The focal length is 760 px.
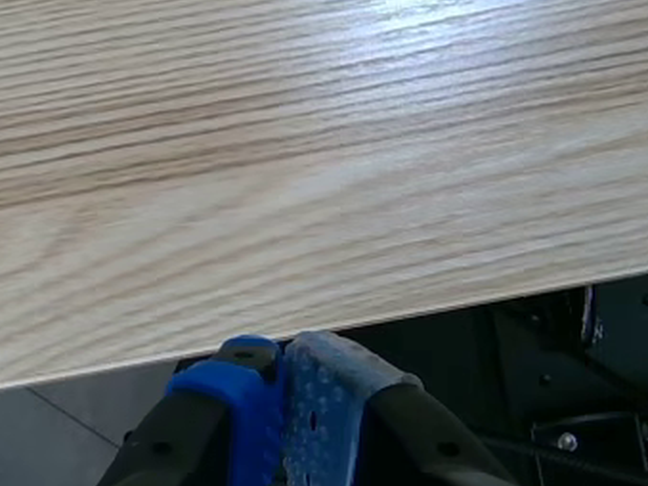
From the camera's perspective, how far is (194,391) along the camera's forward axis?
0.10 meters

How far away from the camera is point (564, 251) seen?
16.6 cm

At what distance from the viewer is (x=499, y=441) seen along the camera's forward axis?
38.6 centimetres

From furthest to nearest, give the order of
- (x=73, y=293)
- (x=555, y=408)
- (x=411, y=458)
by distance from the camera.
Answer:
1. (x=555, y=408)
2. (x=73, y=293)
3. (x=411, y=458)

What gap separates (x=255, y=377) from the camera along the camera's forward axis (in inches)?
4.22

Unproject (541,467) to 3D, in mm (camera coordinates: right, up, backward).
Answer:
(109, -114, -384)

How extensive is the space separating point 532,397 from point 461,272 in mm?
254

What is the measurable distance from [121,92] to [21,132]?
0.89 inches

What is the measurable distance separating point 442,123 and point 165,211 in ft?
0.20

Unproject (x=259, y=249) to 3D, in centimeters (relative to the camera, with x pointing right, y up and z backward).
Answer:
(-1.4, -0.2, -15.8)

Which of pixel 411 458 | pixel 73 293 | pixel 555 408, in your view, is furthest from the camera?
pixel 555 408

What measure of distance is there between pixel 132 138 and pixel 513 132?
80 mm

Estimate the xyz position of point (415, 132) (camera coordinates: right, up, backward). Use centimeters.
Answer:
(1.9, 2.3, -16.6)

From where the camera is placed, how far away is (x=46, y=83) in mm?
158

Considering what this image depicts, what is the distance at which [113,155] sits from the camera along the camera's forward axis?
6.17 inches

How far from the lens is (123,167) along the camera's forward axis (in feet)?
0.51

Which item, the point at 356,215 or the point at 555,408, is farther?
the point at 555,408

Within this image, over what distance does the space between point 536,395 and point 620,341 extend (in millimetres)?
52

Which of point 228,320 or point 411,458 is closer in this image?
point 411,458

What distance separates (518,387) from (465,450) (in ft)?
1.05

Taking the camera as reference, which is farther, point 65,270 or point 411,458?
point 65,270

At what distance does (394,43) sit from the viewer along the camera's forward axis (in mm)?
169

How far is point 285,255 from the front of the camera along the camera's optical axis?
15.8 cm
